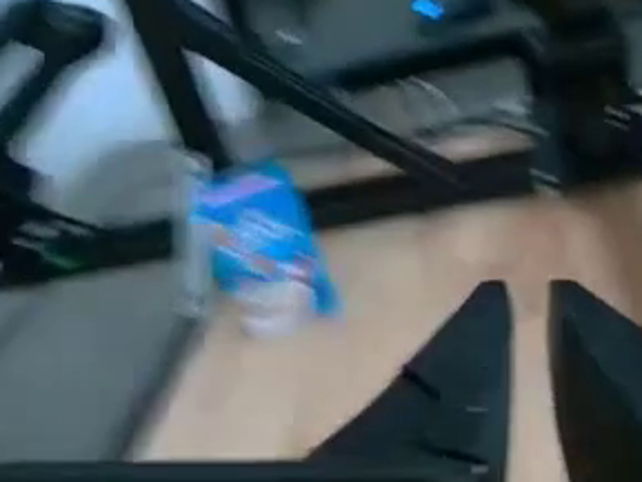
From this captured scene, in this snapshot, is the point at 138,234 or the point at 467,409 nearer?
the point at 467,409

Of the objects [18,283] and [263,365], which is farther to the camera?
[18,283]

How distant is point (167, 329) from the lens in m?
0.679

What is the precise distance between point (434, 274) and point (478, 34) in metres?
0.498

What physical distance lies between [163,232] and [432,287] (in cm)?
34.3

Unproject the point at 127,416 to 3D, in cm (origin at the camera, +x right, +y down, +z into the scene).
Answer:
(-13.9, 13.0, 58.8)

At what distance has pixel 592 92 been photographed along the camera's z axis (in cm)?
60.0

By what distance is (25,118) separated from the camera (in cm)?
81.9

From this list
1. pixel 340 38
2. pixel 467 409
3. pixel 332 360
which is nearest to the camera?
pixel 467 409

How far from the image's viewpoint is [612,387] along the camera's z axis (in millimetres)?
68

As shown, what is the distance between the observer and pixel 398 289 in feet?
2.007

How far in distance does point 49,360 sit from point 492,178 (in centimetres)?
43.4

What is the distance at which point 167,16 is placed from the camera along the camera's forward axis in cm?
65.9

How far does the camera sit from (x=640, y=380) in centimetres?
6.8

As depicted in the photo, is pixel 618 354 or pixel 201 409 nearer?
pixel 618 354

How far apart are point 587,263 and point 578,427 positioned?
0.507m

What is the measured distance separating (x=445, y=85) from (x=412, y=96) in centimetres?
5.1

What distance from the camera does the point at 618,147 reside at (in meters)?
0.630

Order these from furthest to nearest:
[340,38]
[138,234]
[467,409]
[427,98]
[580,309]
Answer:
[340,38], [427,98], [138,234], [580,309], [467,409]

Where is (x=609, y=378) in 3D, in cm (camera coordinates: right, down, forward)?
(2.9, 1.4, 6.9)

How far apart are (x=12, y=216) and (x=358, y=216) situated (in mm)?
365

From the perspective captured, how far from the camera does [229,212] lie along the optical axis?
56.8cm

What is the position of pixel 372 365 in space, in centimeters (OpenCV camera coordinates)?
(4.0, 9.1, 54.0)
